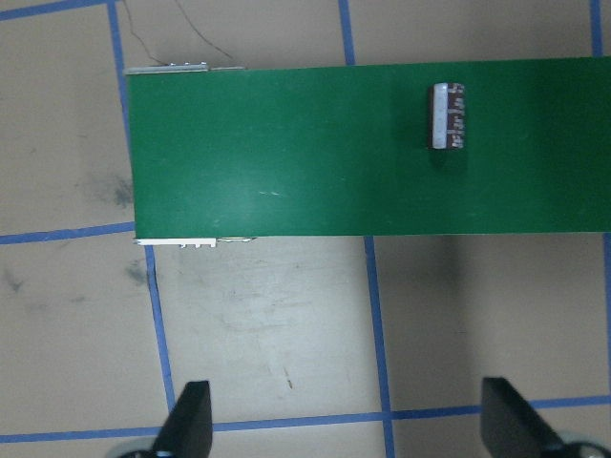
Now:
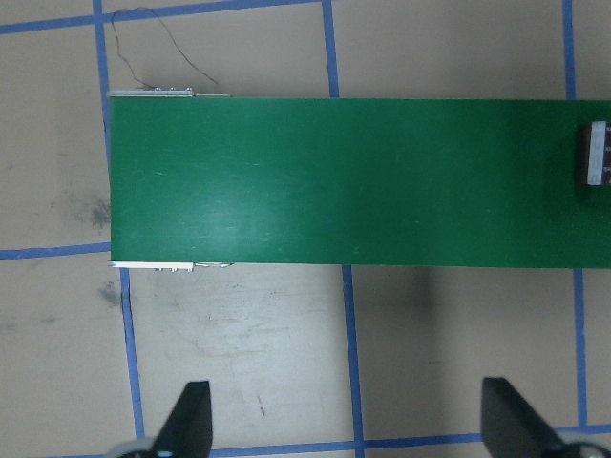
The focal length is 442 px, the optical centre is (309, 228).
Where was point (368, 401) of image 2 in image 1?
[395, 372]
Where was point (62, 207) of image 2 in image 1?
[85, 189]
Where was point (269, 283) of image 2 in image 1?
[291, 258]
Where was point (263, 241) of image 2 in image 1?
[284, 214]
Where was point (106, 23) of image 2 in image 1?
[118, 2]
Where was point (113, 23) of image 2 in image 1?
[124, 1]
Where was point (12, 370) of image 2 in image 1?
[47, 349]
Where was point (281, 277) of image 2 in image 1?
[303, 251]
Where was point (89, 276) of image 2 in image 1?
[115, 255]
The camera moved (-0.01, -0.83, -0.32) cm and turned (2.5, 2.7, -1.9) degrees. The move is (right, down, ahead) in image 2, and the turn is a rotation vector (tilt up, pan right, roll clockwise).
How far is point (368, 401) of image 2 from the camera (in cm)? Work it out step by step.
In image 1: (395, 372)
Lens distortion: small
Corrected for the turn = (395, 372) rotated by (-2.5, -2.7, 1.9) degrees = (370, 395)
Parallax in y = 395 - 401 = -6 px, too small to triangulate
Depth ≈ 47.8 cm
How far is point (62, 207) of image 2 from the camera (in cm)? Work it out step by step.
In image 1: (85, 189)
Lens distortion: small
Corrected for the turn = (85, 189) rotated by (-2.5, -2.7, 1.9) degrees = (60, 200)
Parallax in y = 200 - 207 = -7 px, too small to triangulate
Depth ≈ 47.9 cm
